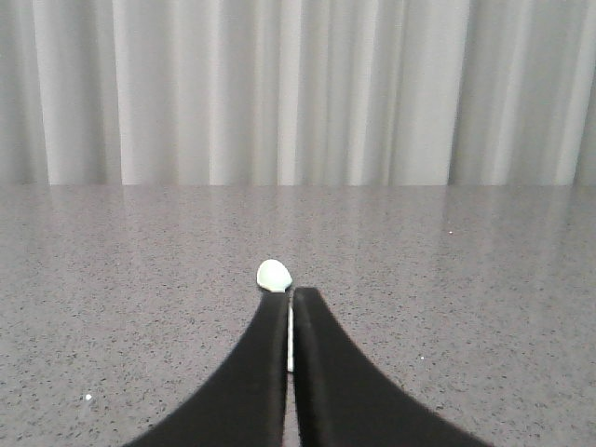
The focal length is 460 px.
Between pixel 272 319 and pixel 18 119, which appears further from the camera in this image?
pixel 18 119

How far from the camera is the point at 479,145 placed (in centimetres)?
84.1

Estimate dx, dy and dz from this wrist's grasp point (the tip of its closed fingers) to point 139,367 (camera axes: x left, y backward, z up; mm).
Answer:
(101, -191, -81)

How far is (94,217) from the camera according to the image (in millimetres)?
600

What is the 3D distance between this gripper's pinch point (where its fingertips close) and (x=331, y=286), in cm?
31.8

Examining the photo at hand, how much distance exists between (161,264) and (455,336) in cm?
28.4

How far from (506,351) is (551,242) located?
27.4 cm

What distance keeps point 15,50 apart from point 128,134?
0.225 metres

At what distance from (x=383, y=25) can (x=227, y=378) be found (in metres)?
0.755

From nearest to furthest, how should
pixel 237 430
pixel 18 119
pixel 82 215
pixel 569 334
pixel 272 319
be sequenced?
pixel 237 430, pixel 272 319, pixel 569 334, pixel 82 215, pixel 18 119

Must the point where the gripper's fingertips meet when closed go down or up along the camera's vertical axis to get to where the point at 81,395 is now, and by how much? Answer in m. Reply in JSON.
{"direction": "down", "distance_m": 0.089}

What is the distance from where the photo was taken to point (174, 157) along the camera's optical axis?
817mm

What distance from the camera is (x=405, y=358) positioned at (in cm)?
32.9

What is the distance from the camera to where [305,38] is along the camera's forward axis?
0.739 metres

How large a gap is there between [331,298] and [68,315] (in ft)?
0.715

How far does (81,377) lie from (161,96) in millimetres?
562

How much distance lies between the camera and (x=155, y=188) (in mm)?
741

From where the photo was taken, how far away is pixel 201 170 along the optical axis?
0.800m

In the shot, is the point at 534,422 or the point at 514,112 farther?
the point at 514,112

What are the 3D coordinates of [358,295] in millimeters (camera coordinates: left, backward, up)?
(-63, -416, -84)

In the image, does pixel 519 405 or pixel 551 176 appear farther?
pixel 551 176

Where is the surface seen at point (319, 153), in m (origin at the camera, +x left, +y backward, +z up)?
(-0.057, -0.830, 0.089)

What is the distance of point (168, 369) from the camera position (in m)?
0.310

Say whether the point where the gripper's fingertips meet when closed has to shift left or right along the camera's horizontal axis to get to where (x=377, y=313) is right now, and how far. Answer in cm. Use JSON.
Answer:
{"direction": "right", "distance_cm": 7.5}

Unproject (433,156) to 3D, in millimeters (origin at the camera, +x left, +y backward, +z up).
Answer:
(-256, -814, 80)

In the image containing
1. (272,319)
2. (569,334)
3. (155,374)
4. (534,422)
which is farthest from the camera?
(569,334)

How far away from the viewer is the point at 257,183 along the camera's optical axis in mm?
820
